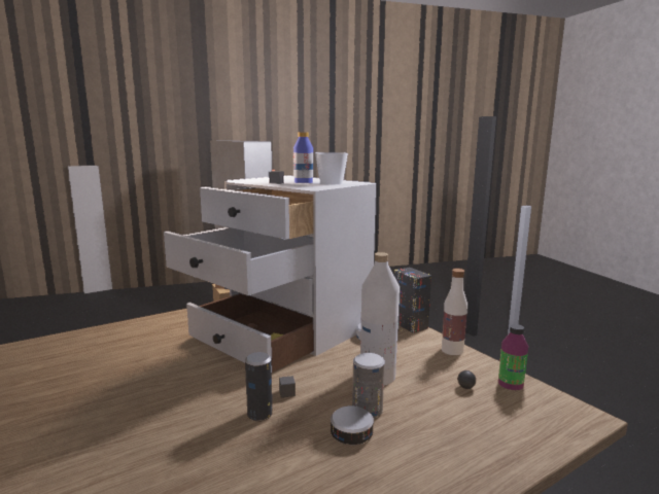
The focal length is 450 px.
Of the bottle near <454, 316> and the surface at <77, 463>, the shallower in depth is the surface at <77, 463>.
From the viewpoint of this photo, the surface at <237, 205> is 1.178m away.
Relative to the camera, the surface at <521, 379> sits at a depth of 1.057m.
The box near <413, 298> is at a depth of 1.344m.
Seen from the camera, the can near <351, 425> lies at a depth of 0.872m.
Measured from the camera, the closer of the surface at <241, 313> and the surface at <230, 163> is the surface at <241, 313>.
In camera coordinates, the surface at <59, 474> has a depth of 0.790m.
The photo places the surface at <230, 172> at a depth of 2.889m.
